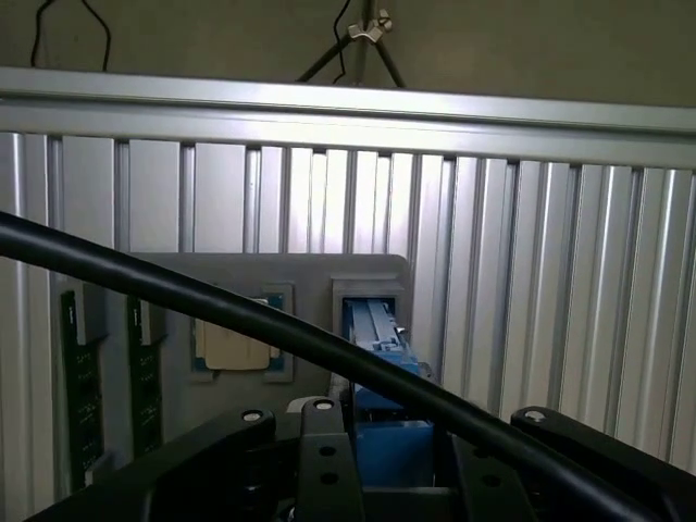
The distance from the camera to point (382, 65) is 90.3 cm.
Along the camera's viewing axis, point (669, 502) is 7.6 cm out.
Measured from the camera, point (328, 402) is 12.0 cm away.
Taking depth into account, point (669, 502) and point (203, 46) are 124.6 cm apart.
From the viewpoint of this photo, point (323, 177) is 26.2 cm away.
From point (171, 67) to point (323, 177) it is 102.7 cm.
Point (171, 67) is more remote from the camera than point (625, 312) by 80.0 cm.
